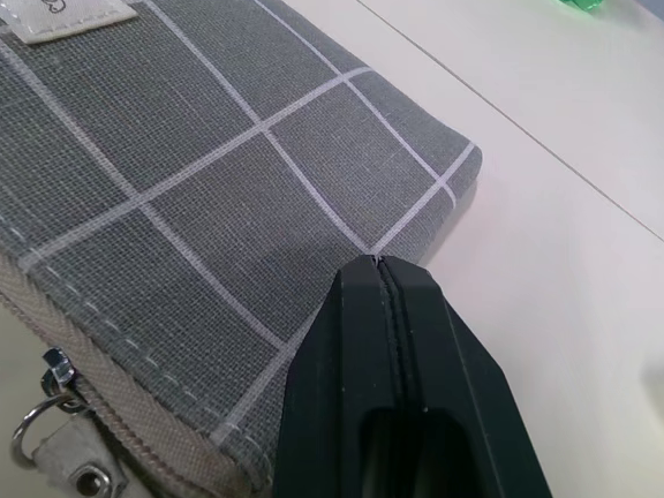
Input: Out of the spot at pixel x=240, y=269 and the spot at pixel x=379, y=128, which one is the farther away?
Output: The spot at pixel x=379, y=128.
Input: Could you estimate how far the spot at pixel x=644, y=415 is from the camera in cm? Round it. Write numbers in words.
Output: Fourteen centimetres.
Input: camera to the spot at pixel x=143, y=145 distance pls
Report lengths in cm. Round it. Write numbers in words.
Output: Ten centimetres.
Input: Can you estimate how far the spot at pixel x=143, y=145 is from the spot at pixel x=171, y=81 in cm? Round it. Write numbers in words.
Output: Two centimetres.
